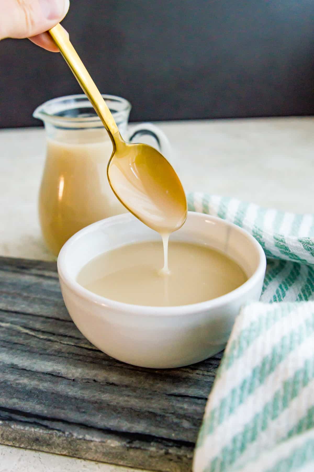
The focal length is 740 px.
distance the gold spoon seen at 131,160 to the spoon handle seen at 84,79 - 56 mm.
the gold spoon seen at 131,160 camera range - 441 mm.
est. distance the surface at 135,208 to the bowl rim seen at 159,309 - 103 mm.
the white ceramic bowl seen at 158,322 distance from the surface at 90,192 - 156 mm.
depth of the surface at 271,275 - 446 mm.
